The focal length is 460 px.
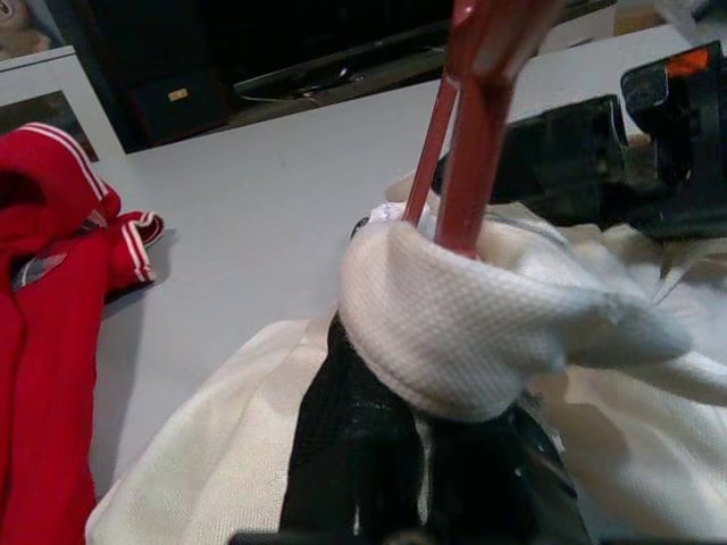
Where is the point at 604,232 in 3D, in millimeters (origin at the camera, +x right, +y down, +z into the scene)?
(80, -16, 152)

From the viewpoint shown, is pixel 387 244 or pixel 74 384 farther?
pixel 74 384

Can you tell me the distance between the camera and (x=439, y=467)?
6.1 centimetres

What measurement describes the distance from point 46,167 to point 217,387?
0.214 metres

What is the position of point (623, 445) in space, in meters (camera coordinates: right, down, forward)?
(0.060, 0.039, 0.107)

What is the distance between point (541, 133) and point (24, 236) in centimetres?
31.1

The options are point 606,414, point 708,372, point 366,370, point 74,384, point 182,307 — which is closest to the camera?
point 366,370

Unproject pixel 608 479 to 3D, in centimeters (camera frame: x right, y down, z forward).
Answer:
(5.6, 4.6, 10.5)

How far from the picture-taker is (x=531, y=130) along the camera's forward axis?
0.488 ft

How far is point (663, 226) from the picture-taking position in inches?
5.58

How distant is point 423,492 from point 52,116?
4.095ft

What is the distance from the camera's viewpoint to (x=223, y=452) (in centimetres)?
11.0

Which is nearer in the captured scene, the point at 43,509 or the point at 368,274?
the point at 368,274

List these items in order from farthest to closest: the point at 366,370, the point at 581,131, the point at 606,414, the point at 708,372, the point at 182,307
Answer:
the point at 182,307
the point at 581,131
the point at 606,414
the point at 708,372
the point at 366,370

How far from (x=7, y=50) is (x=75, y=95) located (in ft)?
0.515

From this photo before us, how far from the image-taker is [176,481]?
0.387ft

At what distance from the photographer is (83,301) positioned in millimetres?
257

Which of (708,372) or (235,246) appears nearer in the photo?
(708,372)

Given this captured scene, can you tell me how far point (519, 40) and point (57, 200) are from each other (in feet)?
1.006

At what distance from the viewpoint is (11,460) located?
0.611ft

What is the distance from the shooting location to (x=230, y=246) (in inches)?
13.99

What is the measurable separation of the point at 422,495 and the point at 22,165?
30.2 centimetres

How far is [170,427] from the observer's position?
13.4cm
